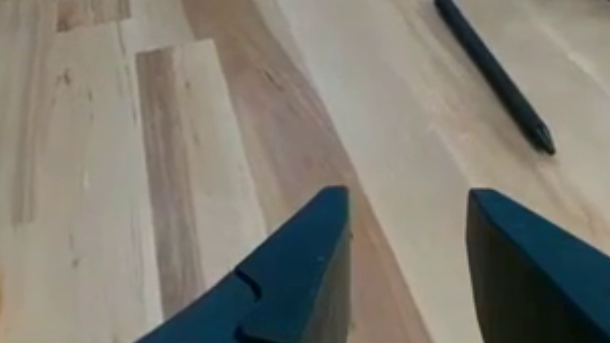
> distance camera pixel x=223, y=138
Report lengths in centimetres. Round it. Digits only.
31
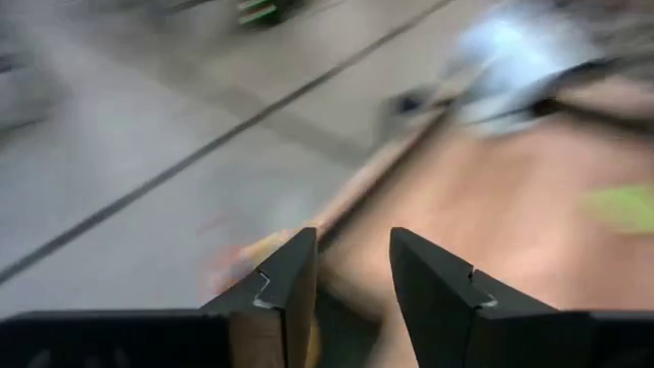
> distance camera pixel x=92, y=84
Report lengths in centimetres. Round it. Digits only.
256
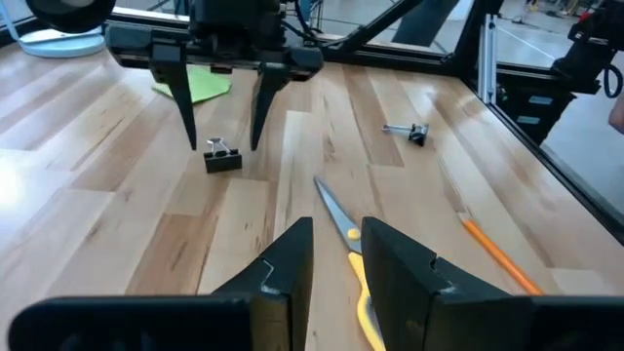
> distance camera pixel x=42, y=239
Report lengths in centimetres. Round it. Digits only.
22
